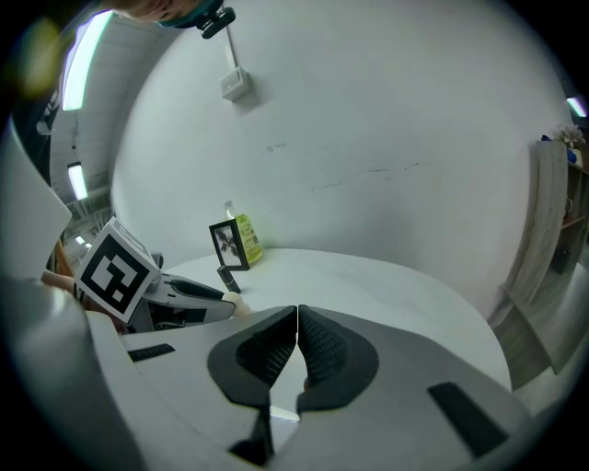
[request] depth check: the point at (257, 135) vs the point at (315, 286), which is farther
[reply] the point at (257, 135)
[request] Camera distance of the point at (343, 213)?
[reply] about 39 centimeters
[request] 10 centimeters — is the point at (180, 289) closer than that to the camera? True or false?
[reply] false
[request] Taking the point at (363, 284) as the reference, how far behind it is the point at (427, 214) in depth?
[reply] about 8 centimeters
[request] Where along the depth axis is the point at (309, 175), counting from the camera?
[reply] about 38 centimeters
[request] If you measured straight from the point at (180, 289) to the point at (363, 284) with a ruler, what would you get?
[reply] about 30 centimeters
